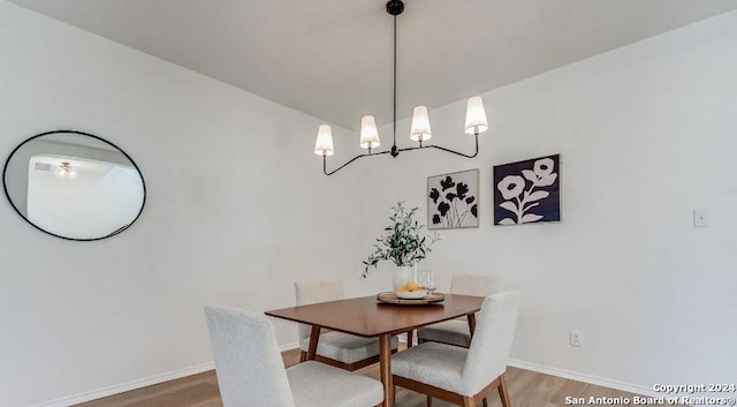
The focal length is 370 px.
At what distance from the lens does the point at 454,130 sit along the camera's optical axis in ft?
11.9

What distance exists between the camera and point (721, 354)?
223 cm

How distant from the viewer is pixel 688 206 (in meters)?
2.38

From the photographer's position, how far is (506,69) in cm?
300

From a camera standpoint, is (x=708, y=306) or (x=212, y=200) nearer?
(x=708, y=306)

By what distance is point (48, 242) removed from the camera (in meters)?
2.33

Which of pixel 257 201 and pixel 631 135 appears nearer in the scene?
pixel 631 135

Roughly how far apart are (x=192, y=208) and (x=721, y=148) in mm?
3723

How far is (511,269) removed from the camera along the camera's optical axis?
10.4 ft

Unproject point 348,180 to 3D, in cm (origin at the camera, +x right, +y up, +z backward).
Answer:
(-24, 27, -436)

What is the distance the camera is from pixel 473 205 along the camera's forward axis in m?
3.41

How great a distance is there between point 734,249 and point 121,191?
4006mm

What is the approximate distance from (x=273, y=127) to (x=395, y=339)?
2.33 metres

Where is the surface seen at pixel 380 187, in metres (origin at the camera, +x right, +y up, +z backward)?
(0.14, 0.19, -4.26)

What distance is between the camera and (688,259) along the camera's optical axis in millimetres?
2363

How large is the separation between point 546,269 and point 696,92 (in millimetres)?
1544

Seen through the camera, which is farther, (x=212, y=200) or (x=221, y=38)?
(x=212, y=200)

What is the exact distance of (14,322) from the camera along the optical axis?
218cm

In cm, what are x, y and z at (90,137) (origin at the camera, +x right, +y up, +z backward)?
(-191, 45, -252)

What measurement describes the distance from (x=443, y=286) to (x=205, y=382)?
7.27 ft

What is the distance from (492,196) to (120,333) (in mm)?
3100
